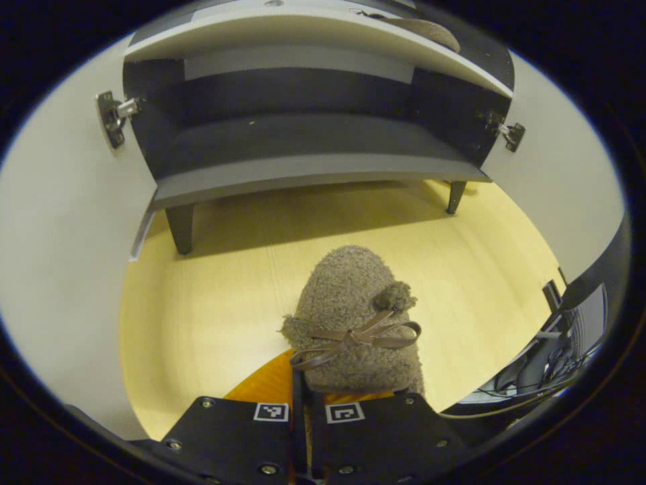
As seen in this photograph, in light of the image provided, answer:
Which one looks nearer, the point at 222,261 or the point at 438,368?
the point at 438,368

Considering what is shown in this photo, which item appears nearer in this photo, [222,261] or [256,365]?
[256,365]

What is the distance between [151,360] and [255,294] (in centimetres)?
14.6

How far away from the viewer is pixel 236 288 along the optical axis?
19.8 cm

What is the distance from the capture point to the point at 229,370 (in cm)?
14.4

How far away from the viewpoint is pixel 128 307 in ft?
0.525

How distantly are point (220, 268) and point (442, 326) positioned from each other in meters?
0.247

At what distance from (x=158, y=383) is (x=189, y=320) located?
0.092 m

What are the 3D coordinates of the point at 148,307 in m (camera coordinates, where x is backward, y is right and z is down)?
(-0.167, -0.188, 0.082)

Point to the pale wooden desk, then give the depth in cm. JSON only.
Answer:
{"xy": [207, 304], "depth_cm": 18.4}

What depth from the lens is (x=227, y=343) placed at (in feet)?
0.529

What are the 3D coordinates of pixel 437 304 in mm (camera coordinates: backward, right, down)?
(-201, 126, 75)

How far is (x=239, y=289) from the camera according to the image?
199 millimetres

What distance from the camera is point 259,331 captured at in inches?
6.85

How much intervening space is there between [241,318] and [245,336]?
0.068 ft

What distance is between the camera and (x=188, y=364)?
0.459 ft

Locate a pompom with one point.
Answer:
(398, 296)

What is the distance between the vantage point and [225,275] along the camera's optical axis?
0.676 ft
